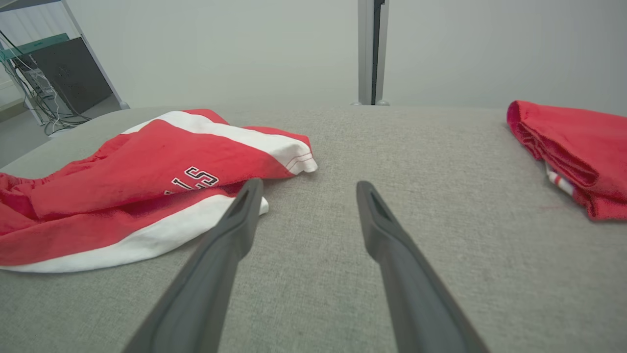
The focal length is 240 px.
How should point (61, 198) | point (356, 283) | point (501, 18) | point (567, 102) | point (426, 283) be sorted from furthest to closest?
point (567, 102)
point (501, 18)
point (61, 198)
point (356, 283)
point (426, 283)

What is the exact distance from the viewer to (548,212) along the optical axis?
0.570 ft

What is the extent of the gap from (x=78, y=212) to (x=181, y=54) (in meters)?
0.717

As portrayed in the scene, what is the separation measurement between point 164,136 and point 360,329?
0.217m

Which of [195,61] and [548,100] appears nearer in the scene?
[548,100]

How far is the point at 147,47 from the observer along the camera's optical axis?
0.764 meters

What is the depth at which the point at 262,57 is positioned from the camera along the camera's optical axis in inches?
26.28

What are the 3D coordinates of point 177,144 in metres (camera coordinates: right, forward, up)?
(-0.117, 0.210, 0.025)

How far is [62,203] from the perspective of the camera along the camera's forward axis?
0.189 m

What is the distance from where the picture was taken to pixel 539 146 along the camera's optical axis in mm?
220

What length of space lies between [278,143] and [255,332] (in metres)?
0.139

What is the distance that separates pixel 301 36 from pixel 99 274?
611 mm

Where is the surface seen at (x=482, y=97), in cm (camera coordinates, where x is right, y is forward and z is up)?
(41.1, 57.1, 18.1)

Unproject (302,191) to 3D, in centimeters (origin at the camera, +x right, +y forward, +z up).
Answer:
(-0.8, 22.0, -1.7)

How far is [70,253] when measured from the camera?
182 mm

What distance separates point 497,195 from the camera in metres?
0.191

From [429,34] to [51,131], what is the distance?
2210 mm

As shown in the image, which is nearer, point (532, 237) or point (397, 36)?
point (532, 237)

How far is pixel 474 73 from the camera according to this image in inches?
21.51

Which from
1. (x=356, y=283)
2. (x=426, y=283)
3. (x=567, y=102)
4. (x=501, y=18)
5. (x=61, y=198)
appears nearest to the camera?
(x=426, y=283)

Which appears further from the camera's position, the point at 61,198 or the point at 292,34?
the point at 292,34

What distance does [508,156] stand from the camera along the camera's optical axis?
0.756 ft

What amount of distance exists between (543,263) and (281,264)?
0.557ft
